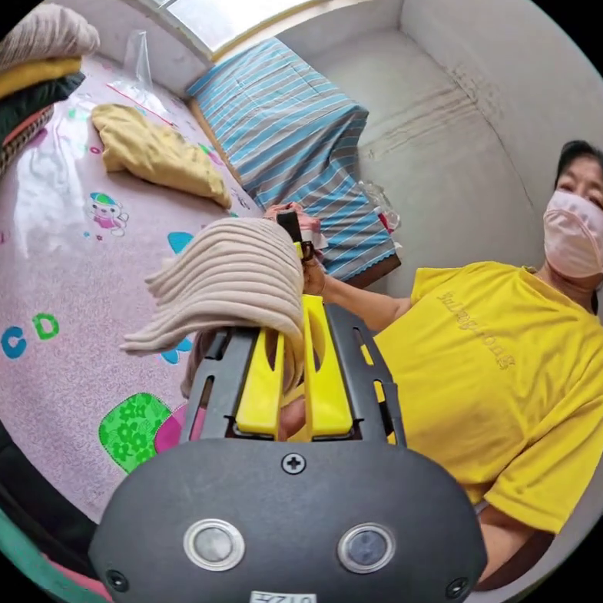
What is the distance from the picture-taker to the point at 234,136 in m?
1.438

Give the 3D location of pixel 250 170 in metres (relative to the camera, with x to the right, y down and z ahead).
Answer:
(-0.396, -1.063, 1.528)

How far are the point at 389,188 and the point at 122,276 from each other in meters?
2.512

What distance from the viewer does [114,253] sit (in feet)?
1.304

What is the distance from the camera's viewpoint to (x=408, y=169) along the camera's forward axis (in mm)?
2006

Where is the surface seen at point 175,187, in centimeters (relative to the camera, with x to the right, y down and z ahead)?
(-51.9, -47.7, 73.2)

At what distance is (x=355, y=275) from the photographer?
1.756 m

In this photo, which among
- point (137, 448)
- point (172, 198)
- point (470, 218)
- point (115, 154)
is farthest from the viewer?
point (470, 218)

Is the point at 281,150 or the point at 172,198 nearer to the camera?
the point at 172,198

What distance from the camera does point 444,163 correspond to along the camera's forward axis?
1886mm

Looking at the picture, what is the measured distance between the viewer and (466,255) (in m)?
2.130

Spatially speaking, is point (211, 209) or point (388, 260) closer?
point (211, 209)

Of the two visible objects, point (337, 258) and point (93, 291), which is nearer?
point (93, 291)

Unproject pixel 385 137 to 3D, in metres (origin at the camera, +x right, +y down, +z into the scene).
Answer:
(0.993, -1.839, 1.940)

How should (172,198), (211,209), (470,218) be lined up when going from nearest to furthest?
1. (172,198)
2. (211,209)
3. (470,218)

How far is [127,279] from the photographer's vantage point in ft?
1.343

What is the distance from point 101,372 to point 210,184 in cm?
91.5

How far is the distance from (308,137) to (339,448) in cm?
186.6

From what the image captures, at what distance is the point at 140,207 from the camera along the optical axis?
0.542 meters

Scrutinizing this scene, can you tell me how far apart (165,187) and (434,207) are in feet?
8.372

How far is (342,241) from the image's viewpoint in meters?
1.693

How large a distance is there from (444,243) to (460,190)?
68.4 cm

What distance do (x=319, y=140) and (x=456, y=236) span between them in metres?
1.870
